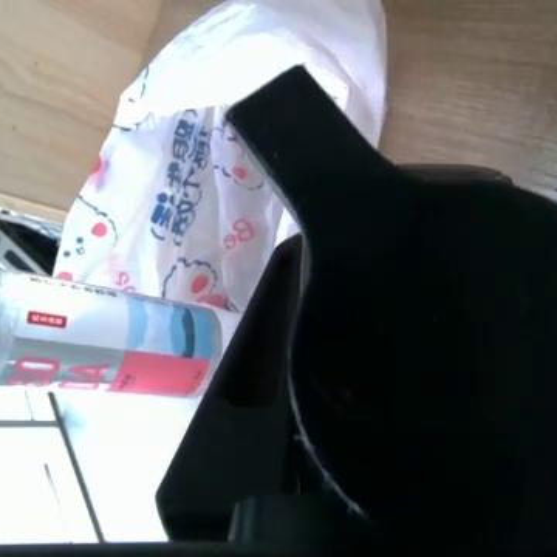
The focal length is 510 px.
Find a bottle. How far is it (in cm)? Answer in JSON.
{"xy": [25, 330], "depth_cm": 23.2}
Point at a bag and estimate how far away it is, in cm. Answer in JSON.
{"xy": [180, 222], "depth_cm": 43.3}
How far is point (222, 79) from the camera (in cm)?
27.6
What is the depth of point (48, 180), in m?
0.656
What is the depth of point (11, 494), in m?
2.159
